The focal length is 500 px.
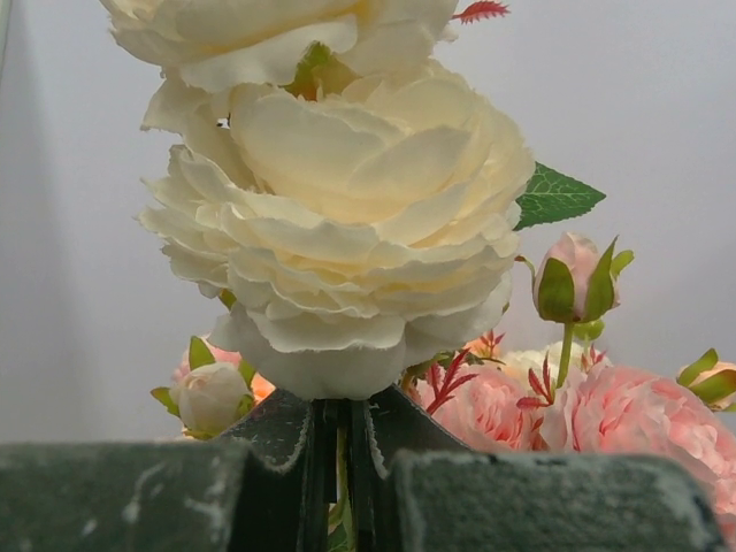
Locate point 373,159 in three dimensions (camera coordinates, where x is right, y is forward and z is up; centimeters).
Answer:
(0.1, 8.1, 1.9)

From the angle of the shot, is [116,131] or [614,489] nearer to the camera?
[614,489]

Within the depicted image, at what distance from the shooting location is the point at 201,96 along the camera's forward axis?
8.8cm

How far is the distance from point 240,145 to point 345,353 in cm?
4.0

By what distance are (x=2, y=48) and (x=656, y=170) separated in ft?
2.52

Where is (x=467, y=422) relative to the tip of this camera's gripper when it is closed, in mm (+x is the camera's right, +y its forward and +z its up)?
(42, 26, -30)

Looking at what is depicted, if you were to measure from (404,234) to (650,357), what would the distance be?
1.406ft

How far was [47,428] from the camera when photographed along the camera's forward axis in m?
0.57

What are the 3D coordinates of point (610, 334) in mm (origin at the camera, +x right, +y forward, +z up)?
(213, 439, -51)

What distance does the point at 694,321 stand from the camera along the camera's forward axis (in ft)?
1.39

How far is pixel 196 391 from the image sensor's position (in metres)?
0.16

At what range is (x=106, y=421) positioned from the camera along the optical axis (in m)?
0.56

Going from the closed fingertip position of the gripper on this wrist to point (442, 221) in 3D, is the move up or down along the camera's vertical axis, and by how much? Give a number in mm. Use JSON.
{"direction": "up", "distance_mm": 31}

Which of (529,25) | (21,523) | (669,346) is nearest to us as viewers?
(21,523)

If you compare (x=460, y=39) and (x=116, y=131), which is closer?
(x=460, y=39)

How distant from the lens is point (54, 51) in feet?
1.99

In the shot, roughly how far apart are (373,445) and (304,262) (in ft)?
0.10

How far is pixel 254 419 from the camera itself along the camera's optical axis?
8.5cm

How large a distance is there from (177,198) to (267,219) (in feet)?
0.08

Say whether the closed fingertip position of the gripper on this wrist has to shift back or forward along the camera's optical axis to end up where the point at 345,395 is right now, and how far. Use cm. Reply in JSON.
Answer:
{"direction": "back", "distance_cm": 5.7}

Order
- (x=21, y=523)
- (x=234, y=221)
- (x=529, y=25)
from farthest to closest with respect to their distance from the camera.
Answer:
(x=529, y=25)
(x=234, y=221)
(x=21, y=523)

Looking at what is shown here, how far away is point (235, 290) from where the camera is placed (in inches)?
3.31

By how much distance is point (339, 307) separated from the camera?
80 millimetres

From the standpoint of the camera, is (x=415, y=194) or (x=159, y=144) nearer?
(x=415, y=194)

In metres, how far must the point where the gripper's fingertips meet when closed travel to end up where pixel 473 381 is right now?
0.06

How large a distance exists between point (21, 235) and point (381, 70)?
0.67 metres

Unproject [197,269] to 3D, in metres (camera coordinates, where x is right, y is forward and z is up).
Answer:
(-0.031, 0.090, 0.001)
